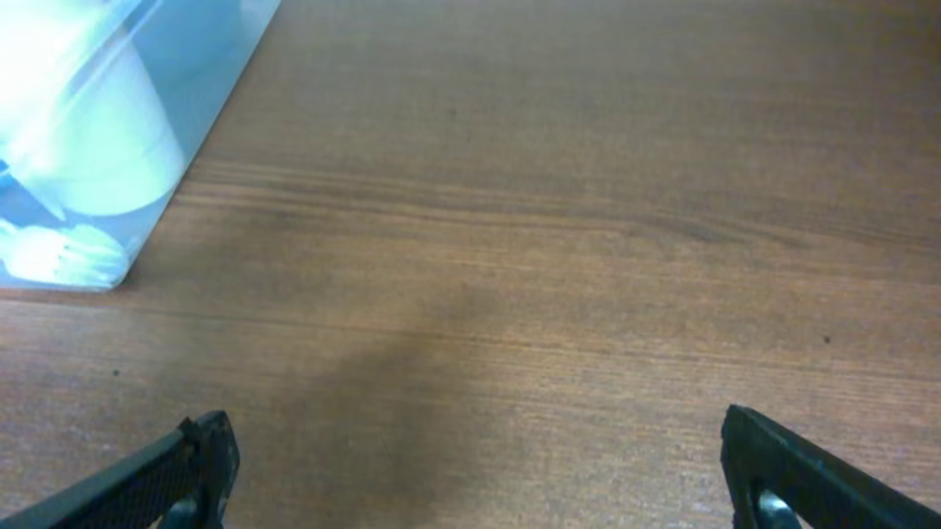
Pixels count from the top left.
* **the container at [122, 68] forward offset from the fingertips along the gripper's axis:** 0.159 m
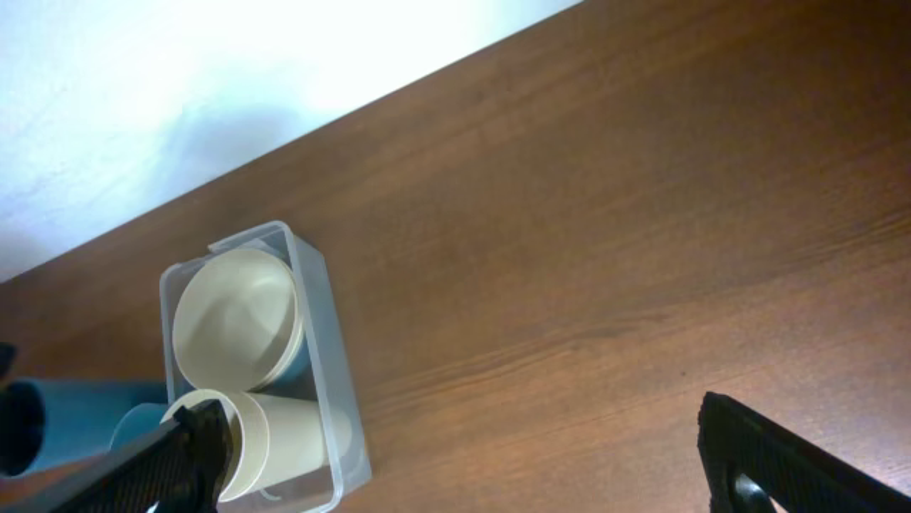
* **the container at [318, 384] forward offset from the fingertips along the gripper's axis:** 0.300 m
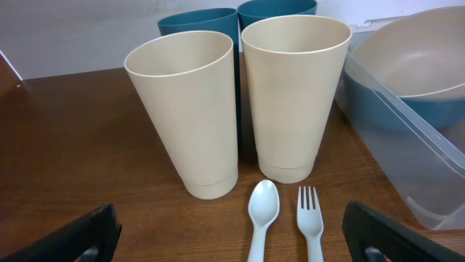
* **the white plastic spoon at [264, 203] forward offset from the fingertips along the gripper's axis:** 0.126 m
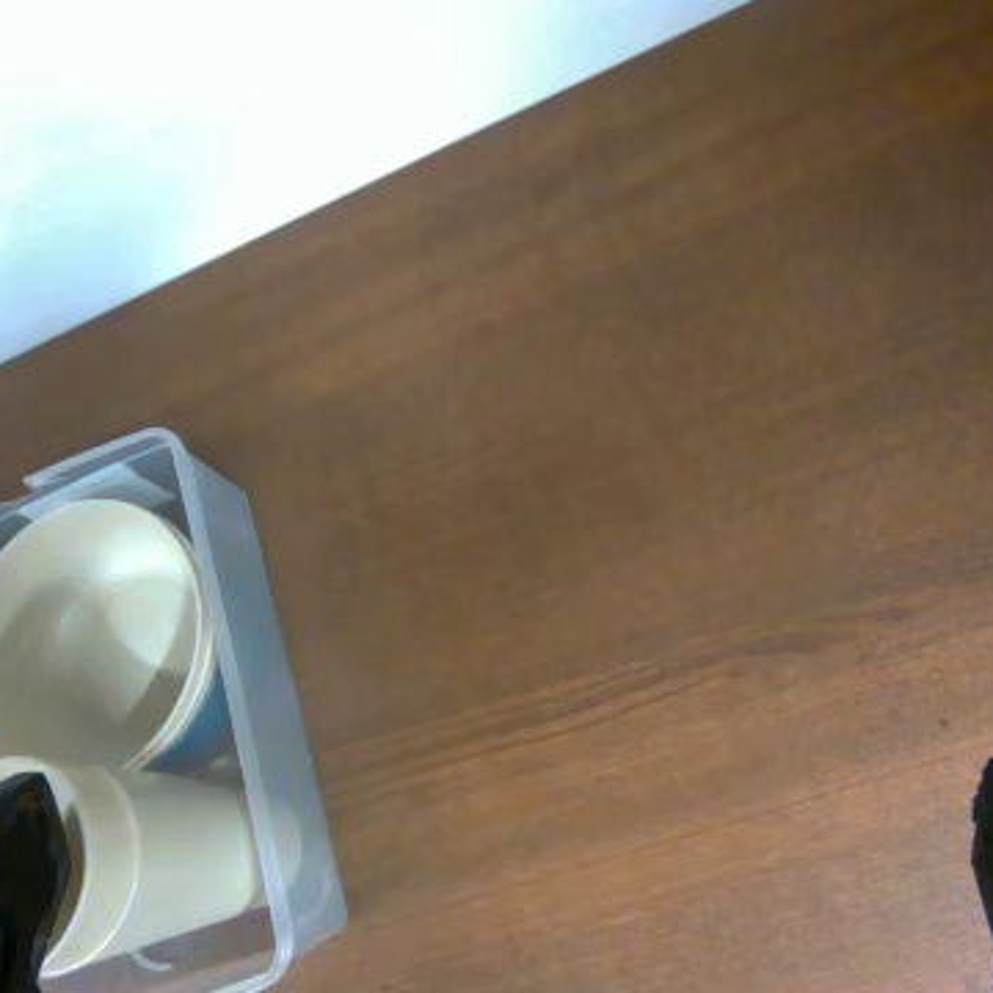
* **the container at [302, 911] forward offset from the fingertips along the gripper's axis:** 0.265 m
